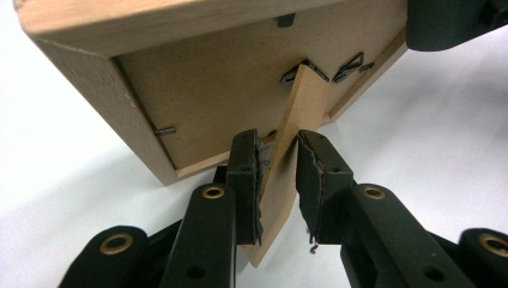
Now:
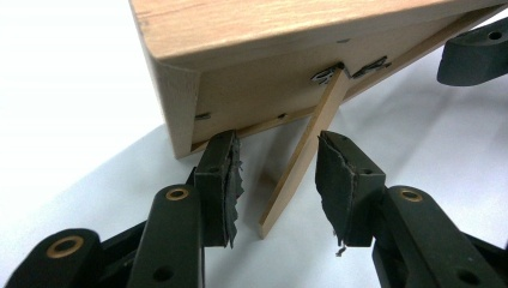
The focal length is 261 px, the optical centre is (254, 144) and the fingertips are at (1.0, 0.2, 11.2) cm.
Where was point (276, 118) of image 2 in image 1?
[267, 136]
